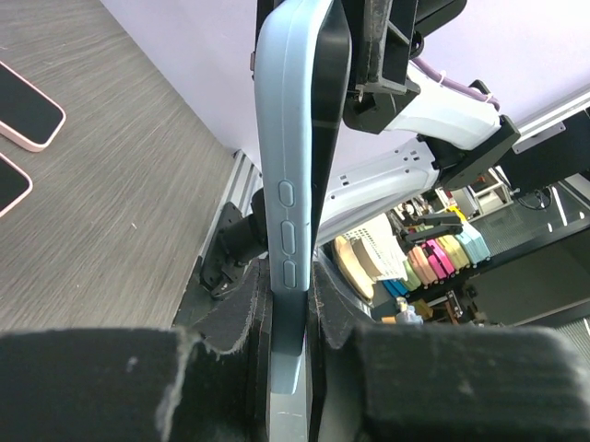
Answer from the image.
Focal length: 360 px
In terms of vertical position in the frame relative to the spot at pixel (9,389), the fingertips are further up.
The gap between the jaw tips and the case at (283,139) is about 7.8 centimeters.
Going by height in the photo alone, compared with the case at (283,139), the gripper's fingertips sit lower.
